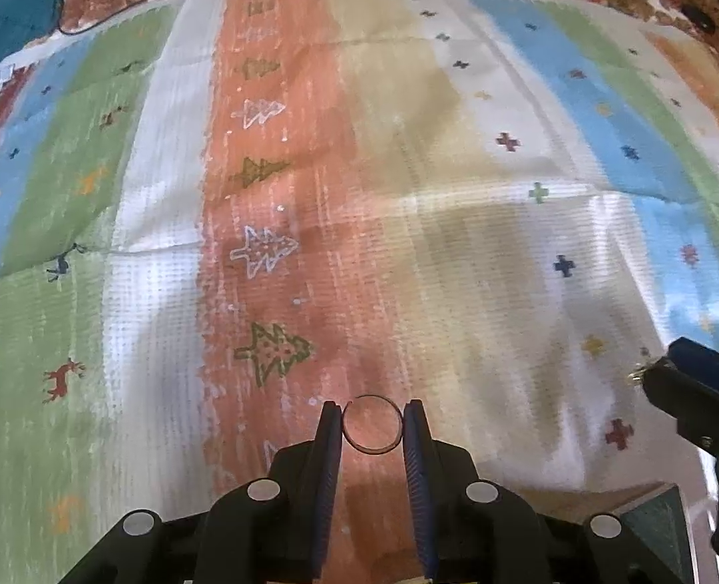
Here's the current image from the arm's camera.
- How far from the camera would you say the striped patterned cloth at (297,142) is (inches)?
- approximately 11.3 in
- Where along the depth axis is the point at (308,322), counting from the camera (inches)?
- approximately 8.9 in
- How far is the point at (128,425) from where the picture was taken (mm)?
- approximately 190 mm
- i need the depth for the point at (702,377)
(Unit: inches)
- approximately 4.1 in
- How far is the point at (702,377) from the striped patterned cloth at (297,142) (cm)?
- approximately 28.3 cm
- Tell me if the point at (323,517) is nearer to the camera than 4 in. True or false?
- true
